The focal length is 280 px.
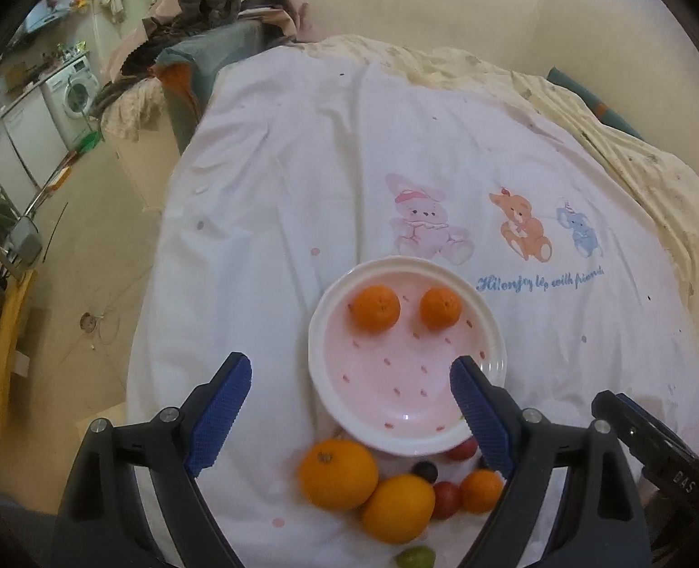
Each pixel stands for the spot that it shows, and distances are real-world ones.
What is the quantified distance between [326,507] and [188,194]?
39.0 centimetres

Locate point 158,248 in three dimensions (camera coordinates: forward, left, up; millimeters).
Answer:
(291, 240, 44)

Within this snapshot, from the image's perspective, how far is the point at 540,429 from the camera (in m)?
0.06

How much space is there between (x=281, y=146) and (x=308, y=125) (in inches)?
3.10

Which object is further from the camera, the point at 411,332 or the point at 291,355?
the point at 411,332

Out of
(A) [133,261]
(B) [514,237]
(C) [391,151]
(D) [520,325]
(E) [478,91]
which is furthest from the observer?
(A) [133,261]

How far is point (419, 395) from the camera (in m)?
0.25

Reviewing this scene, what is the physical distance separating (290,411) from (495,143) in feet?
2.01

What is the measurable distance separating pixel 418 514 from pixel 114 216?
4.822 ft

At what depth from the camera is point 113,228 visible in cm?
90.0

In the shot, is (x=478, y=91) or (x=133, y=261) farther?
(x=133, y=261)

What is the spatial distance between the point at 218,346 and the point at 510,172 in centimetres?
54.5

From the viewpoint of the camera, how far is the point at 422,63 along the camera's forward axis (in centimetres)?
74.0

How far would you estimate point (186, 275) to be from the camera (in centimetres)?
25.5

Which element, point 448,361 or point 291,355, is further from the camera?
point 448,361

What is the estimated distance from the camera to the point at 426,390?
254 mm

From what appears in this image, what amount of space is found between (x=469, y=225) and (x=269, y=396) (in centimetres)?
32.8

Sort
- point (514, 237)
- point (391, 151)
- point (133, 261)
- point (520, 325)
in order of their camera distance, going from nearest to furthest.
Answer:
point (520, 325) < point (514, 237) < point (391, 151) < point (133, 261)

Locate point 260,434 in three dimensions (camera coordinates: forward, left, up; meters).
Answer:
(0.201, 0.074, -0.125)

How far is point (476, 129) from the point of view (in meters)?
0.51

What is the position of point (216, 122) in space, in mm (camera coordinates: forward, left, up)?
(340, 203, 247)

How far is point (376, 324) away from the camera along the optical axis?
25.9 cm

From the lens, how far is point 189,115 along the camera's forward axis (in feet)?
1.12
